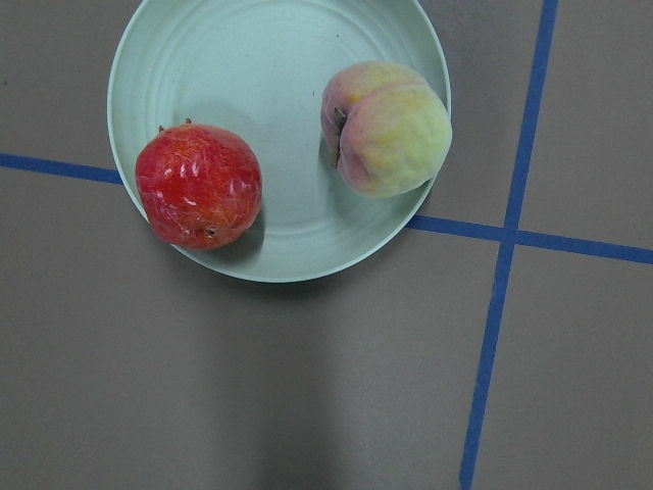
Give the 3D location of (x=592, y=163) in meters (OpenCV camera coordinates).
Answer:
(0.186, -0.056, 0.329)

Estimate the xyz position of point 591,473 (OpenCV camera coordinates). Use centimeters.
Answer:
(19.3, 16.8, 34.1)

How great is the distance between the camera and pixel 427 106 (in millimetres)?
259

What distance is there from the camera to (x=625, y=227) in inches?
13.00

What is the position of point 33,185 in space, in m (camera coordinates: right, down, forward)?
(-0.223, -0.044, 0.356)

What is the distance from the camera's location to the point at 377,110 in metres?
0.256

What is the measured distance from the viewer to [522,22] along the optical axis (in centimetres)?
32.6

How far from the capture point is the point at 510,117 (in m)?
0.331

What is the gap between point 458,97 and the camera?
0.332 meters

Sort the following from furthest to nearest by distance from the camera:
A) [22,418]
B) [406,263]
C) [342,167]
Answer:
[22,418], [406,263], [342,167]

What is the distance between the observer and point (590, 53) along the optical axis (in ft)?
1.065

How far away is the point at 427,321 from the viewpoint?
343mm

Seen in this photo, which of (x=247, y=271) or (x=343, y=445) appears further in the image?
(x=343, y=445)

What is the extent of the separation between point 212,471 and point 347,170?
9.88 inches

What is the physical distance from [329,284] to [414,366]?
0.286 ft

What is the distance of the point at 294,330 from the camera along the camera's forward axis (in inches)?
13.76

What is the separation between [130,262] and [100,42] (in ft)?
0.539

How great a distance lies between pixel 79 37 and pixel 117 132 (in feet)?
0.300

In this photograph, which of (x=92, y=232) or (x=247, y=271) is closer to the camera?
(x=247, y=271)

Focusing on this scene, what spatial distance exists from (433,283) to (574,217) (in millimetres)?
109

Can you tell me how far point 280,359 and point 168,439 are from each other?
10.7 cm

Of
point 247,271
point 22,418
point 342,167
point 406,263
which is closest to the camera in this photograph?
point 342,167

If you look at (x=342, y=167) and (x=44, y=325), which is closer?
(x=342, y=167)
